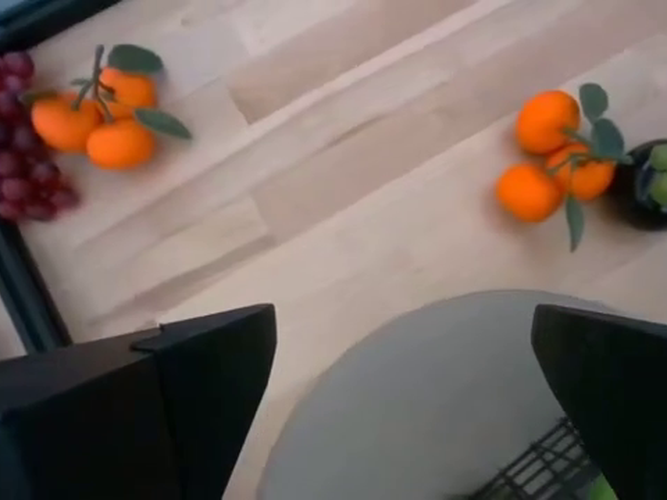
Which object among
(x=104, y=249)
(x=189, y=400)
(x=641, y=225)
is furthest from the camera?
(x=104, y=249)

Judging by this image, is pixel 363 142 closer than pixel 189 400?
No

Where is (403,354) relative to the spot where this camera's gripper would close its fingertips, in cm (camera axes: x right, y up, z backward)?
(3.4, -5.5, -21.0)

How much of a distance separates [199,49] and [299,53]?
0.079m

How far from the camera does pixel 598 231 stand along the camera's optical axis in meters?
0.326

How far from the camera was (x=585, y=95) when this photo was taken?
0.296 m

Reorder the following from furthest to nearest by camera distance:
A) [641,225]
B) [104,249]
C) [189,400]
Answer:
[104,249]
[641,225]
[189,400]

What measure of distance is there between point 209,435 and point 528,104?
0.320m

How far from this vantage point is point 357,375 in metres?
0.318

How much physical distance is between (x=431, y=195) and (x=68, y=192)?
26.6cm

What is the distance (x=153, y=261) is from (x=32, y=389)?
31.0 centimetres

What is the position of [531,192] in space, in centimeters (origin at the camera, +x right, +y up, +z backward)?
(13.4, 3.9, -29.6)

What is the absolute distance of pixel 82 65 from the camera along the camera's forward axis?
362 mm

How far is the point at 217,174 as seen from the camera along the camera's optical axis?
1.132 feet

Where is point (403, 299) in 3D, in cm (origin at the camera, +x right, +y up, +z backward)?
(5.1, -3.6, -32.5)

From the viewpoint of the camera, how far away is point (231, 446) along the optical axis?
8.0 centimetres

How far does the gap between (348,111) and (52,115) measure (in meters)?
0.205

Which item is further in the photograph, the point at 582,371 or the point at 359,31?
the point at 359,31

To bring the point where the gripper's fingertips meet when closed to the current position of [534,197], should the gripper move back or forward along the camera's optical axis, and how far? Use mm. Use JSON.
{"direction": "forward", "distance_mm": 187}

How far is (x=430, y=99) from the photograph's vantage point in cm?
34.6

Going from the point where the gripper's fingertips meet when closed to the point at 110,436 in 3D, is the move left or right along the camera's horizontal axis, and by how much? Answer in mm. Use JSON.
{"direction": "left", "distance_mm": 40}

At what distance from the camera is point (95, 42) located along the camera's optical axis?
1.197 ft

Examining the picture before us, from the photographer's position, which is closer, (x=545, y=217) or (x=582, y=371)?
(x=582, y=371)

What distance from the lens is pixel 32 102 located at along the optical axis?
1.054 feet

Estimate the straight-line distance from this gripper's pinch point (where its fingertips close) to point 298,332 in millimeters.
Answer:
224

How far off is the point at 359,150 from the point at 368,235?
66 mm

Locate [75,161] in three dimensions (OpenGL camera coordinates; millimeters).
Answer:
(-194, 67, -351)
